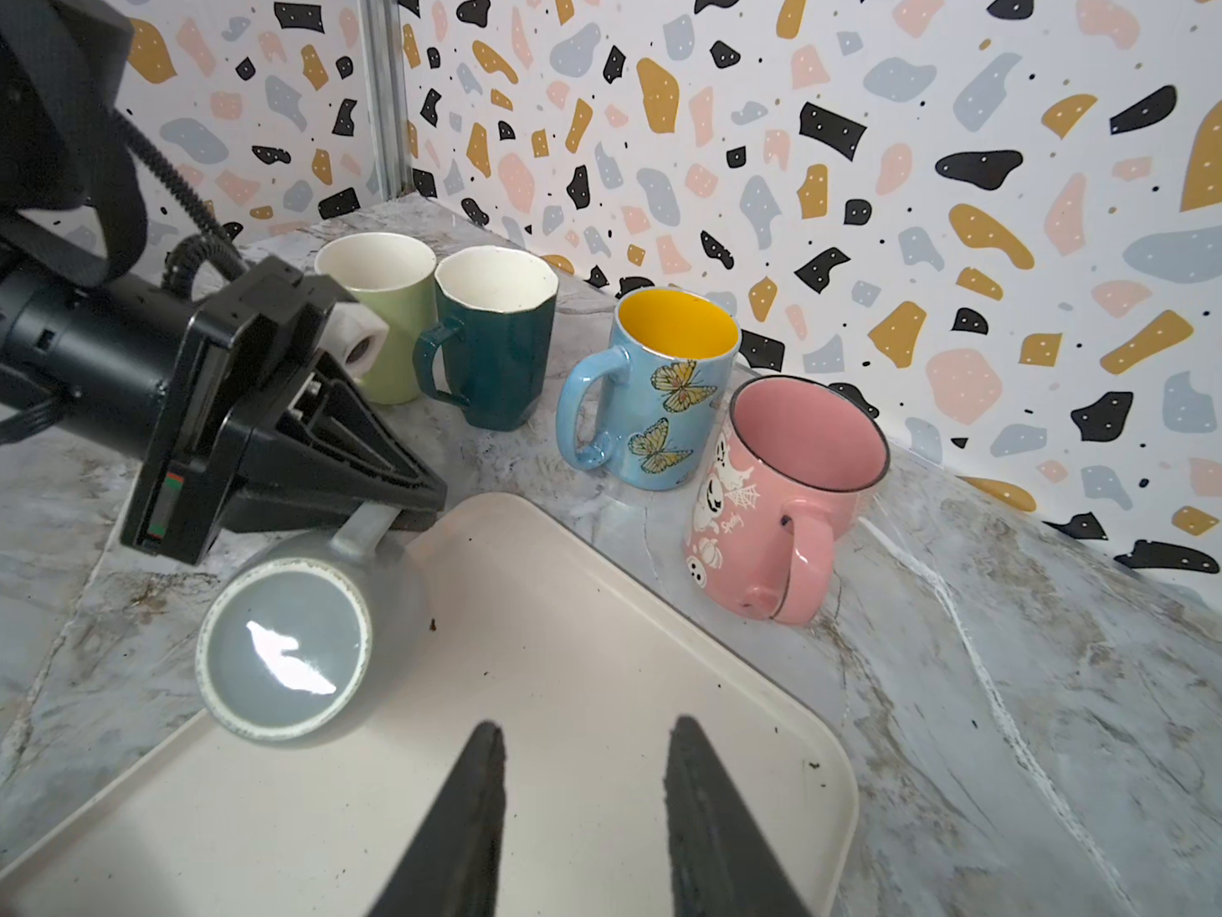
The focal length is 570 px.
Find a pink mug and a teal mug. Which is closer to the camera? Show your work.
Pink mug: at (803, 450), depth ~ 34.3 cm
Teal mug: at (495, 282), depth ~ 42.5 cm
Comparison: 34.3 < 42.5
Answer: pink mug
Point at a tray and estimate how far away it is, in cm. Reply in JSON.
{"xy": [239, 834], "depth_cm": 24.4}
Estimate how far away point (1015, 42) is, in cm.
36.5
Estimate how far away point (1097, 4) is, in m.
0.338
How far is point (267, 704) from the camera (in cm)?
18.0
